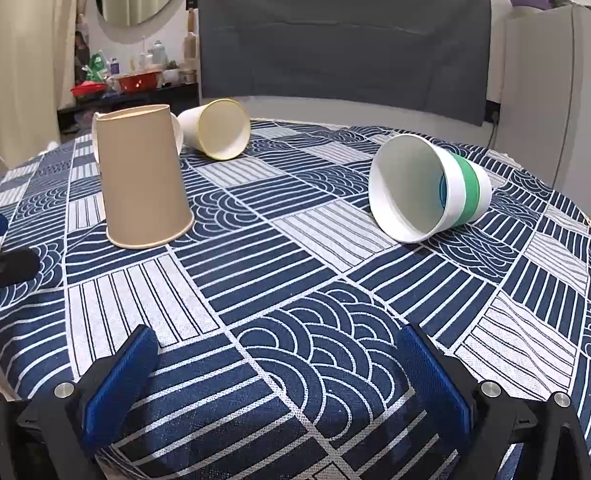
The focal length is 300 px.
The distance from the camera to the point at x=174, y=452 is 77 mm.
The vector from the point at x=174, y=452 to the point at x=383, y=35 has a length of 1178 mm.
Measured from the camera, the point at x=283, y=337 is 128 mm away.
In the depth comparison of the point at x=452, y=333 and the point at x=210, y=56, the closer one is the point at x=452, y=333.
